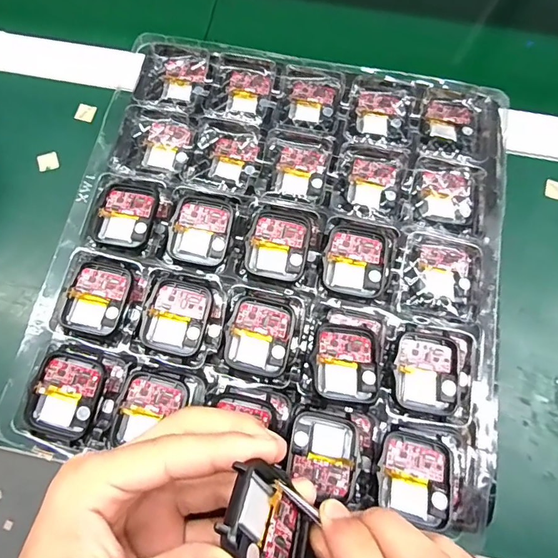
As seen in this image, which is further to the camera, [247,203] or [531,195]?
[531,195]

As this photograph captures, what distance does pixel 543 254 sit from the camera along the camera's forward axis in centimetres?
35.8

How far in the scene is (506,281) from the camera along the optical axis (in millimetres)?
350

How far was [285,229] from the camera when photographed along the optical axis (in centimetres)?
27.7

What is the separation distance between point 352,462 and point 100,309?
16.7 centimetres

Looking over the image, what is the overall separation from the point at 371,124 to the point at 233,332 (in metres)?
0.180

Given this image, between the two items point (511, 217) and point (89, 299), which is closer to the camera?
point (89, 299)

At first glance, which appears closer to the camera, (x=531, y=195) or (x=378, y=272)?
(x=378, y=272)

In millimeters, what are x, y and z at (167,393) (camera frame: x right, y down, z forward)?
(-64, 64, 254)

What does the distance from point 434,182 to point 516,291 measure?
114mm

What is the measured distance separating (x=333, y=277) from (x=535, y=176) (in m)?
0.216

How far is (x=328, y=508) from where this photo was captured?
0.196 m

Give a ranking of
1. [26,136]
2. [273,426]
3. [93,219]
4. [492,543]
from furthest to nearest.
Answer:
1. [26,136]
2. [492,543]
3. [93,219]
4. [273,426]

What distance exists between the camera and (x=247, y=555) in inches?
6.59

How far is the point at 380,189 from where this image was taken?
30.4 centimetres

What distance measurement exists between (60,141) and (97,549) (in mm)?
316

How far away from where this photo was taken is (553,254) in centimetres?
35.8

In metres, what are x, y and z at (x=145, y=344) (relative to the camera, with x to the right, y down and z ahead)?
(-0.079, 0.038, 0.260)

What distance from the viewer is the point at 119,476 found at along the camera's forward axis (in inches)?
7.19

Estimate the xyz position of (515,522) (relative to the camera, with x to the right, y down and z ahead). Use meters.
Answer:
(0.151, 0.155, 0.311)

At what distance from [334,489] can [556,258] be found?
0.252 meters

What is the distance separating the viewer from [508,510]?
0.313 metres

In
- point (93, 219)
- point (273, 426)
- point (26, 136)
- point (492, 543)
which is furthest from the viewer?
point (26, 136)
